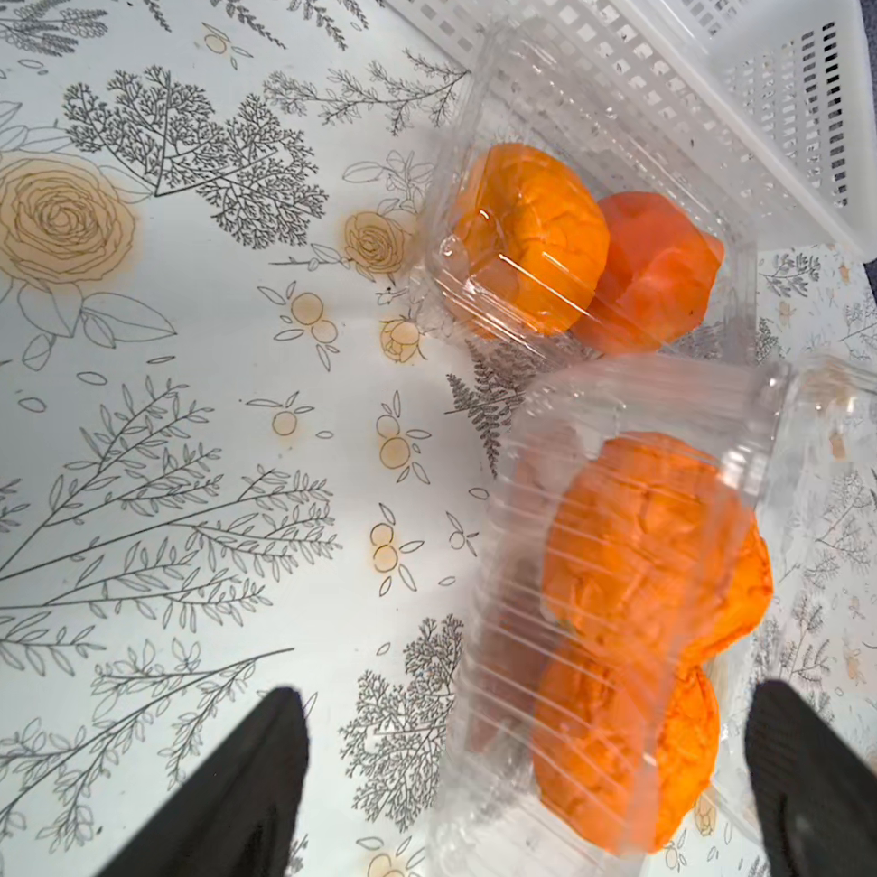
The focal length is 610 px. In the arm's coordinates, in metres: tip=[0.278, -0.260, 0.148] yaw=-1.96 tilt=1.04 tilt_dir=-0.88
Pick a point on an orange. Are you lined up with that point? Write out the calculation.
Orange: pixel (532, 229)
Where the gripper would land, going straight down: (260, 674)
Gap right in the image ≈ 0.058 m
Gap up in the image ≈ 0.143 m
Image right, in the arm's axes = (cos(yaw), sin(yaw)) = (cos(-1.96), sin(-1.96)) = (-0.379, -0.925)
Image up, in the arm's axes = (-sin(yaw), cos(yaw)) = (0.925, -0.379)
Move = gap right × image right + gap up × image up = 0.058 × (-0.379, -0.925) + 0.143 × (0.925, -0.379) = (0.110, -0.108) m
Target = tip + move = (0.278, -0.260) + (0.110, -0.108) = (0.388, -0.368) m
Distance to move = √(0.110² + (-0.108)²) = 0.154 m
Lined up (within 0.02 m)? 0.154 ≥ 0.02, so no
